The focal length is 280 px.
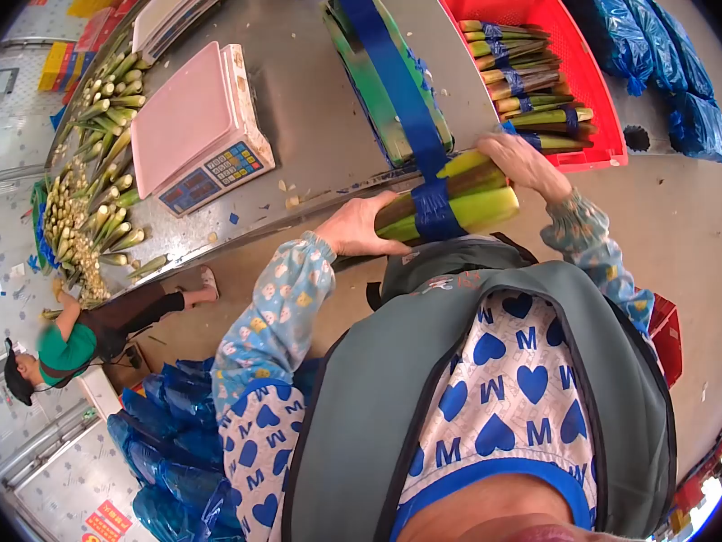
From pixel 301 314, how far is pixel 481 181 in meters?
0.28

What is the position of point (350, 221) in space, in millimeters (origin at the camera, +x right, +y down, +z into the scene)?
(-14, -64, 358)

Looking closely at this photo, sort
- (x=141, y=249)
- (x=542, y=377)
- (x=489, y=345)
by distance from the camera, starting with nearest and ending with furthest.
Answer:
(x=542, y=377) → (x=489, y=345) → (x=141, y=249)

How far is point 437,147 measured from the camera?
33.2 centimetres

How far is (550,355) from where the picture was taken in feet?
0.51

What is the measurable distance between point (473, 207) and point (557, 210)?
108 mm

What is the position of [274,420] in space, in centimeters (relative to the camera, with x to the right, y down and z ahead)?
(-8.5, 14.7, 23.4)

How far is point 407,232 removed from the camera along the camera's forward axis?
35.9cm

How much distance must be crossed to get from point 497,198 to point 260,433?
13.59 inches

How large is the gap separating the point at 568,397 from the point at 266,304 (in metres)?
0.32

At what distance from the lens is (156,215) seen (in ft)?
2.09

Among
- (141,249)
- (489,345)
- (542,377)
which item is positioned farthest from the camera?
(141,249)

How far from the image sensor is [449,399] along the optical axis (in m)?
0.16

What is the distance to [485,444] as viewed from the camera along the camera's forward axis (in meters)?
0.13

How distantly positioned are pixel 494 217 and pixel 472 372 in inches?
7.99

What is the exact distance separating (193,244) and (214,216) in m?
0.11

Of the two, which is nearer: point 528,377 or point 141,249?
point 528,377

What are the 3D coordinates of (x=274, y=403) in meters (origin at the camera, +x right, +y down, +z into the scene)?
(-0.089, 0.138, 0.253)

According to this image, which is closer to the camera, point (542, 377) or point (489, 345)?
point (542, 377)

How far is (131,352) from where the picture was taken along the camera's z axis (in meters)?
2.03

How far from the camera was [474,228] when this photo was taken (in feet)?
1.06

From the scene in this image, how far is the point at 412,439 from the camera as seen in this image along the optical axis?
0.491ft
